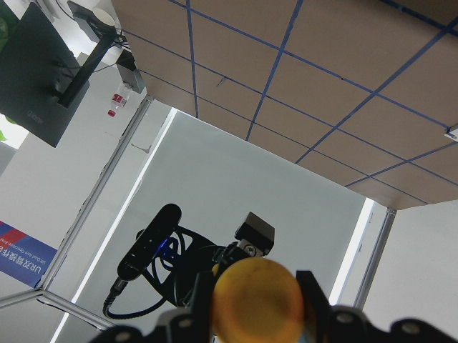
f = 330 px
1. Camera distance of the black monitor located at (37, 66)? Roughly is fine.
1071mm
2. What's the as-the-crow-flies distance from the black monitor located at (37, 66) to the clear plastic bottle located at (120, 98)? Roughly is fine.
411mm
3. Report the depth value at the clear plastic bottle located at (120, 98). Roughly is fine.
1456mm
